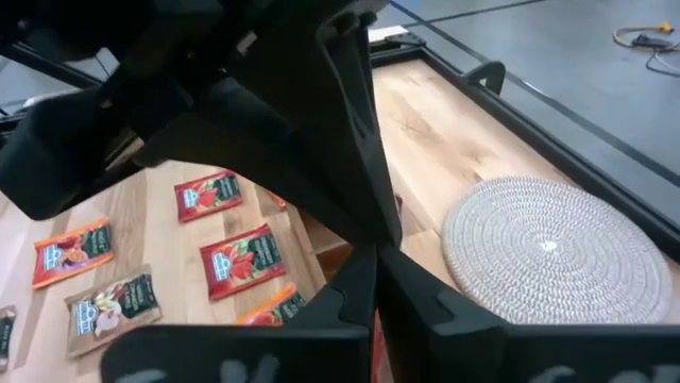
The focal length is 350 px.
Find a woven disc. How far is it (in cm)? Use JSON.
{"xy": [554, 261], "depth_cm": 32.4}
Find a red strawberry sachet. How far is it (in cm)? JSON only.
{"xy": [241, 260], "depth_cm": 35.0}
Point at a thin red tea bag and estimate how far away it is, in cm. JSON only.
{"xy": [74, 251], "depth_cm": 37.0}
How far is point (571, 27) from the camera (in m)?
2.90
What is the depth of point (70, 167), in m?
0.10
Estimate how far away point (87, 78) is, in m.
0.51
